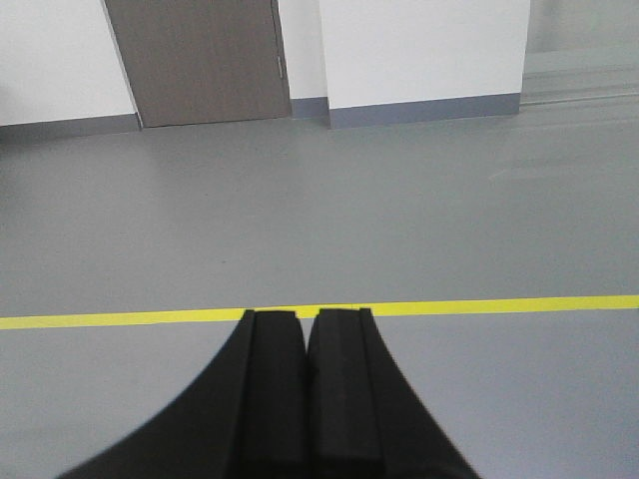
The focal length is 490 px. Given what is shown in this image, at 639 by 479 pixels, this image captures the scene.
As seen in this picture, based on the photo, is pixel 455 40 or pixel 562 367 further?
pixel 455 40

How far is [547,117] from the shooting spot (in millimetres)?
2367

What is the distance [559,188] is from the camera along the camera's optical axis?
1821 mm

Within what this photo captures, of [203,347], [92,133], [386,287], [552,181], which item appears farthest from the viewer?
[92,133]

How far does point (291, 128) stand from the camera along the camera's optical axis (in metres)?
2.666

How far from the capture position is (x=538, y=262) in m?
1.481

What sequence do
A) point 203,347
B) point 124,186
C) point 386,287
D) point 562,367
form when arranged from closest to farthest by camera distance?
point 562,367
point 203,347
point 386,287
point 124,186

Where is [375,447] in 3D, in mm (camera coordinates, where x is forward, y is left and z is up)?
(88, -12, -41)

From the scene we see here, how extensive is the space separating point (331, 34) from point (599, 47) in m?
1.292

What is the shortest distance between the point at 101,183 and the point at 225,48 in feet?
3.206

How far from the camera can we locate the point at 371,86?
246.5 cm

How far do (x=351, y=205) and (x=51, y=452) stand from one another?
122.7 cm

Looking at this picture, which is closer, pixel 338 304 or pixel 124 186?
pixel 338 304

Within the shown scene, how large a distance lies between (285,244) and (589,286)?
3.055ft

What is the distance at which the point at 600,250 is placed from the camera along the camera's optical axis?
149.3 cm

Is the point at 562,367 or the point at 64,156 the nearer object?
the point at 562,367

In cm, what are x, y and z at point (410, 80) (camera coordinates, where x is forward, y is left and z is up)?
(243.2, -50.4, 67.2)

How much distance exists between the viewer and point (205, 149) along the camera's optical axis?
2.566m

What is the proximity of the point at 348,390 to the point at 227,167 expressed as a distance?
2.292 meters

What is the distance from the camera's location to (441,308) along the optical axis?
53.77 inches

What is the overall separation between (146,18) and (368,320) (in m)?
2.846

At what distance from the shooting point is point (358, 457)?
0.087 meters

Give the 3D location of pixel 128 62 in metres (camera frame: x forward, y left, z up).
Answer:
(2.766, 0.998, 0.862)
